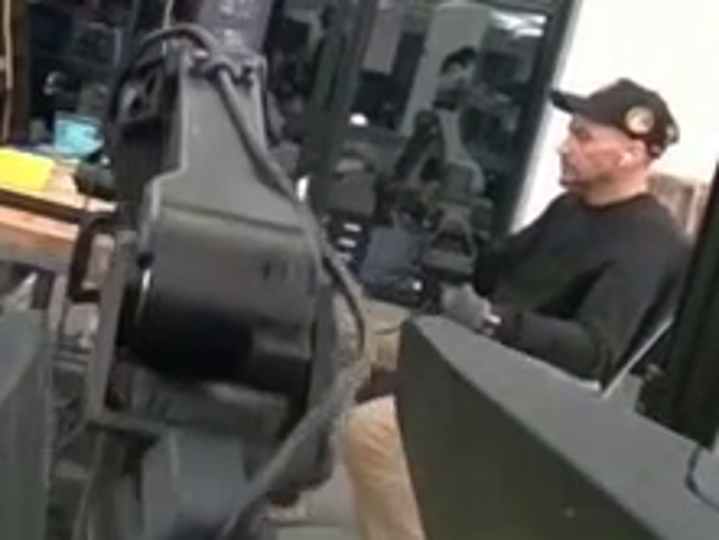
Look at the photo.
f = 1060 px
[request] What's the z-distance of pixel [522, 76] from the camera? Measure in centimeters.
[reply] 504.9
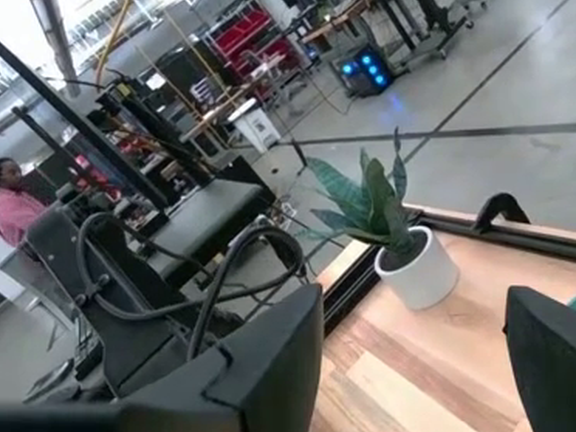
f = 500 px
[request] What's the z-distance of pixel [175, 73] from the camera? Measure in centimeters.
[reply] 553.3
